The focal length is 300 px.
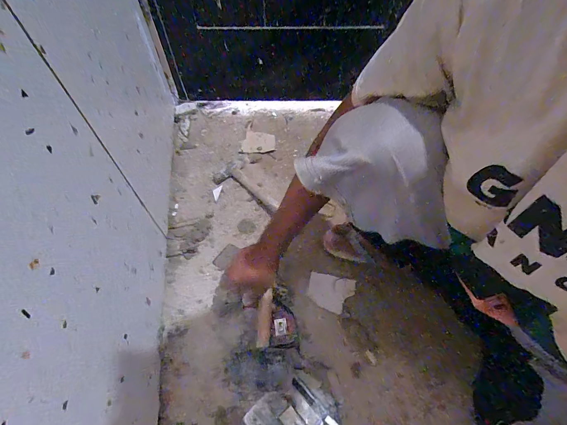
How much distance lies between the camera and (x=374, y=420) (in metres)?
0.509

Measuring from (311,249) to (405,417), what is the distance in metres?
0.344

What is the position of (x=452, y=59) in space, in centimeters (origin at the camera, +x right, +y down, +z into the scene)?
(12.9, -11.6, 22.8)

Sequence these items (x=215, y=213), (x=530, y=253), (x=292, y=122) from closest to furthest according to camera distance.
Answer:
1. (x=530, y=253)
2. (x=215, y=213)
3. (x=292, y=122)

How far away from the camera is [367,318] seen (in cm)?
60.1

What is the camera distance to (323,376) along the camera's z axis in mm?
547

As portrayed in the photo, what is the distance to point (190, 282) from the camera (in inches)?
26.21

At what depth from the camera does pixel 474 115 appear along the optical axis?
0.232 meters

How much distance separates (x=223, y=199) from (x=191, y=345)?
35.9 cm

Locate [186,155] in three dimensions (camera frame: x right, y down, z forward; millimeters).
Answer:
(-283, -167, 876)

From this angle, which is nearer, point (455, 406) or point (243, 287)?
point (455, 406)

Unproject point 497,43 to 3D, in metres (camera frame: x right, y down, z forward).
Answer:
(0.140, -0.111, 0.196)

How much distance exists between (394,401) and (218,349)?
1.084 ft

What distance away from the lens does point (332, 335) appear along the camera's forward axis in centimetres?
58.8

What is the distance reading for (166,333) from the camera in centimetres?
59.2

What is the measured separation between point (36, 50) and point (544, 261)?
1.687ft

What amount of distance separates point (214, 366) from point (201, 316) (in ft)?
0.335

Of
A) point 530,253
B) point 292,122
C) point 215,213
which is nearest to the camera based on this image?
point 530,253

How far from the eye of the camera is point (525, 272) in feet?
0.701

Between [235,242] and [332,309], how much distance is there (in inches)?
10.66

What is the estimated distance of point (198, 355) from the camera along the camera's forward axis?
1.895 feet

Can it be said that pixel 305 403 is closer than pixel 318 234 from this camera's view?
Yes

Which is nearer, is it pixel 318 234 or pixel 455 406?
pixel 455 406
